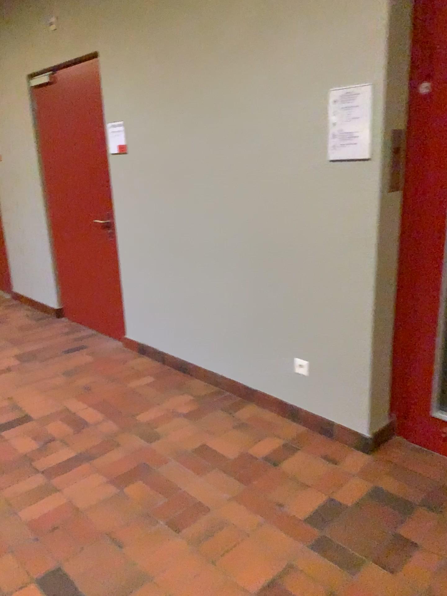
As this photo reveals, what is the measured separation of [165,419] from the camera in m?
2.84

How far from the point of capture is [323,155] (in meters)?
2.29

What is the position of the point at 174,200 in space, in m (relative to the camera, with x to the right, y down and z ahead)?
(-0.31, -0.58, 3.17)

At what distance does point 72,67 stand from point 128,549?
3341mm

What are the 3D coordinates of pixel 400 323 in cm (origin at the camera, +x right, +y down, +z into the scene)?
(87, 16, 242)

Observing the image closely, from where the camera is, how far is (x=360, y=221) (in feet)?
7.31

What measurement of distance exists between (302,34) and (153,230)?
5.28 feet

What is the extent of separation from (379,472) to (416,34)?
75.8 inches

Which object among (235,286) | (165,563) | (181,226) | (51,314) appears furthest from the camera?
(51,314)

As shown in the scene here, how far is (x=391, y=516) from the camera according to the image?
2.01 m

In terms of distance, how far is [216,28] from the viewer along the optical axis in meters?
2.61

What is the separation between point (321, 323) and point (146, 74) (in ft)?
6.23

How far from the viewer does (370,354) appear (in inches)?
92.3

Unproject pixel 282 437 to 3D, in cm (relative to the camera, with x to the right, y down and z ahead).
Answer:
(31, 77, 260)

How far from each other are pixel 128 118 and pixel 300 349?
1940 mm

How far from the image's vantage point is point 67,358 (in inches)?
148

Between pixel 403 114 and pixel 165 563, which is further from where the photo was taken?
pixel 403 114

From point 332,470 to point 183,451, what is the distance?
0.74 metres

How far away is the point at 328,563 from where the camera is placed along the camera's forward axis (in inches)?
70.9

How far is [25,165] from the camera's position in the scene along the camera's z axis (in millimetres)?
4773

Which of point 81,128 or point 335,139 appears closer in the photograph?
point 335,139

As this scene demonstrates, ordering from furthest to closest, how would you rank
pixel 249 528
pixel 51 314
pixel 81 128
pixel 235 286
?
1. pixel 51 314
2. pixel 81 128
3. pixel 235 286
4. pixel 249 528

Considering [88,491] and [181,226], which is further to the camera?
[181,226]
